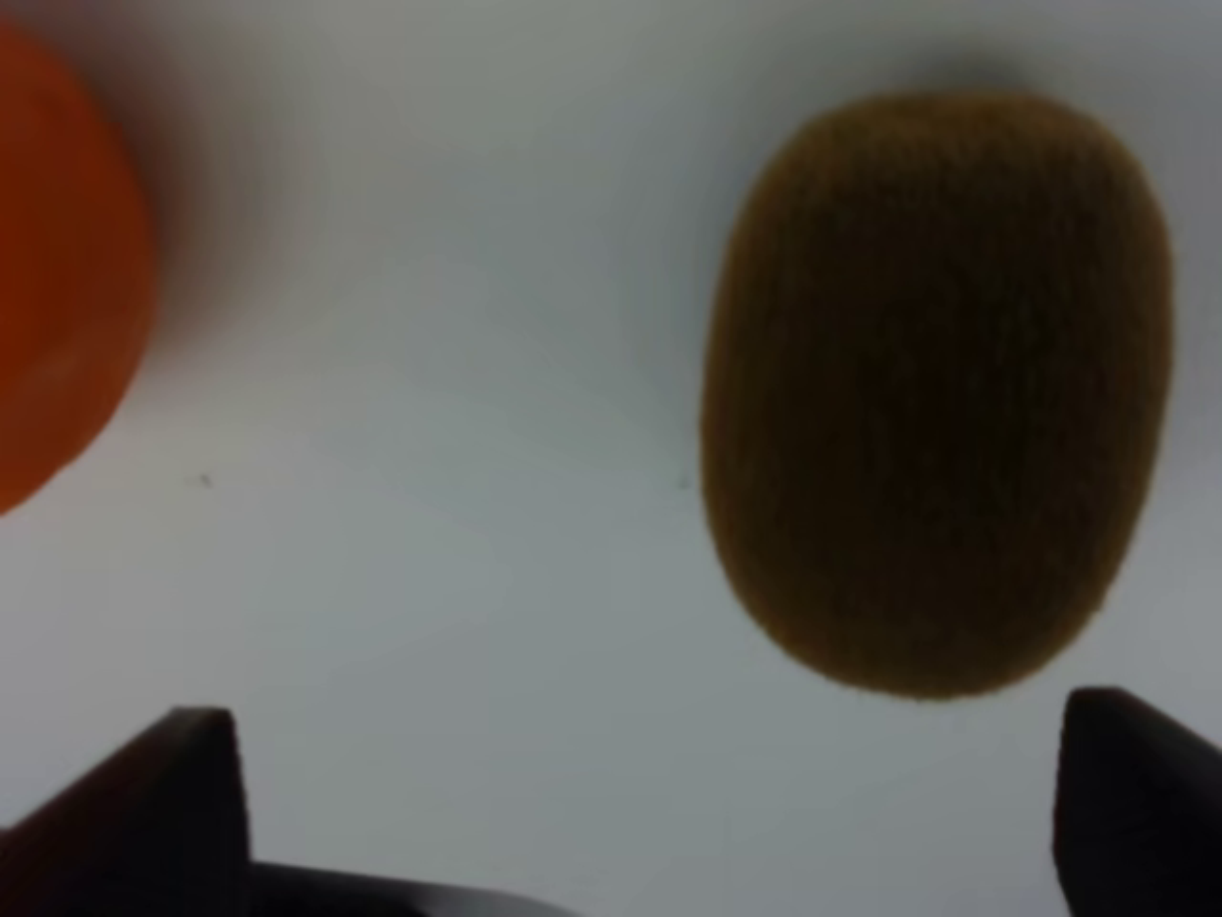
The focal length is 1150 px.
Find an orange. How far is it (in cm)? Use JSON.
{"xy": [48, 287], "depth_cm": 13.7}
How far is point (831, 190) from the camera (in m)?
0.143
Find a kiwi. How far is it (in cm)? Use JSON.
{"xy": [938, 381], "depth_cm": 13.2}
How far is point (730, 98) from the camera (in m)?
0.163
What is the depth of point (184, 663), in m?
0.220
